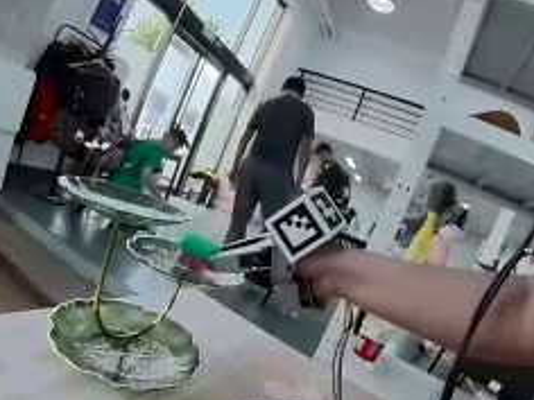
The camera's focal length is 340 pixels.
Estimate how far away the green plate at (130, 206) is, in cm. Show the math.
Real size ~ 15.5 cm
Edges: (62, 188), (182, 220)
Apparent size = sqrt((182 - 62)**2 + (220 - 188)**2) = 124 px
Depth = focal length * real size / apparent size = 340 * 15.5 / 124 = 42.5 cm
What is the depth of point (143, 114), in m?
4.395
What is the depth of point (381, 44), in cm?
621.1
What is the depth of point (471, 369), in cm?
137.7
